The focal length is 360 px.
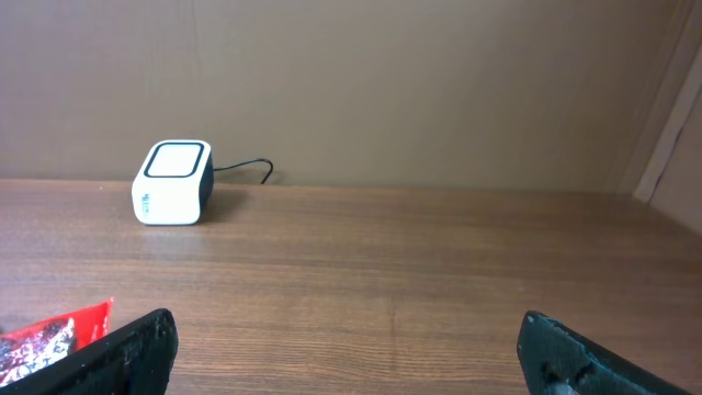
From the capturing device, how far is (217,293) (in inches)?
14.67

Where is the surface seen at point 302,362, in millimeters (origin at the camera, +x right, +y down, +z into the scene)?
(-39, 141, 300)

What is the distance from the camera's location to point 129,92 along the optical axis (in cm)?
57.1

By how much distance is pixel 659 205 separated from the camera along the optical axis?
597mm

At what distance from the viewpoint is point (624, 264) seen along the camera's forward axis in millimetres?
446

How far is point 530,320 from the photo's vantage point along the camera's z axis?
0.090 meters

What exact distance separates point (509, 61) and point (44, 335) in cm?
63.7

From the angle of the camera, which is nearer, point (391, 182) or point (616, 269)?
point (616, 269)

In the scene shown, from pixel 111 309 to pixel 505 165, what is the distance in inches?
23.52

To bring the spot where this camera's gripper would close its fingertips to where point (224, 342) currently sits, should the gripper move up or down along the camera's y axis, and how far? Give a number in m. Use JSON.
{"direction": "down", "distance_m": 0.096}

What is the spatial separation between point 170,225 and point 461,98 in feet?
1.566

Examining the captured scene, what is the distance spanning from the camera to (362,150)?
609mm

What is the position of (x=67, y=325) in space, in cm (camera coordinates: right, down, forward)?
(-21.8, 10.0, 27.3)

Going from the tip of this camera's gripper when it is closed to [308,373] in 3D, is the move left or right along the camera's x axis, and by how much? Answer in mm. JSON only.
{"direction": "left", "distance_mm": 32}

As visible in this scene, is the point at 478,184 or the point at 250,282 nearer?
the point at 250,282

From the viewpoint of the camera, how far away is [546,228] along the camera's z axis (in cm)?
52.2

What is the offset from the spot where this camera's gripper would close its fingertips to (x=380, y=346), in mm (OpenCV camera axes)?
(29, 100, 223)

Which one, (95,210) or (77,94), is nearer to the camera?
(95,210)

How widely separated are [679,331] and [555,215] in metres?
0.236

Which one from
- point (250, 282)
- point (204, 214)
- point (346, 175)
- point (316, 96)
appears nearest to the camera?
point (250, 282)

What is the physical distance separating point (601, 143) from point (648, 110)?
3.25 inches

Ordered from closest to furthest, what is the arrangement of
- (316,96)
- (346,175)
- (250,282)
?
(250,282), (316,96), (346,175)

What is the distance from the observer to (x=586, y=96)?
0.568 m

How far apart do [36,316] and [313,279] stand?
26.5 centimetres

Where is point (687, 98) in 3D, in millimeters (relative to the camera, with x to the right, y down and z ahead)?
(537, -155, 558)

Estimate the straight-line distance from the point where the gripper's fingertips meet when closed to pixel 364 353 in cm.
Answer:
23.9

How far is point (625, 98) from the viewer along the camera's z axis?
0.570 m
